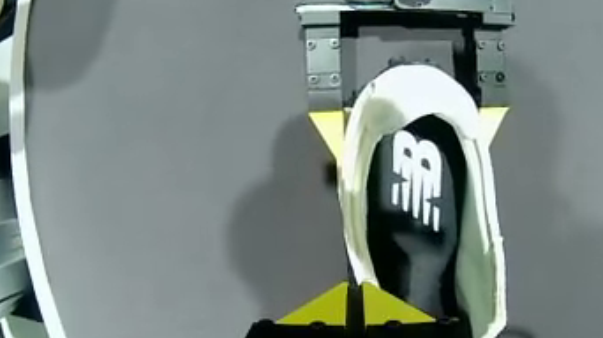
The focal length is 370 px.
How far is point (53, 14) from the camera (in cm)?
27.5
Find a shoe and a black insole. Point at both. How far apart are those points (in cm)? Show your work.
Shoe: pixel (424, 238), depth ≈ 22.0 cm
Black insole: pixel (415, 183), depth ≈ 21.9 cm
Offset in the image plane ≈ 3.4 cm
Depth offset = 22.0 - 21.9 = 0.1 cm
Straight-line distance = √(offset in the image plane² + depth offset²) = √(3.4² + 0.1²) = 3.4 cm
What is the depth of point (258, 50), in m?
0.267
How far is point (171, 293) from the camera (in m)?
0.271
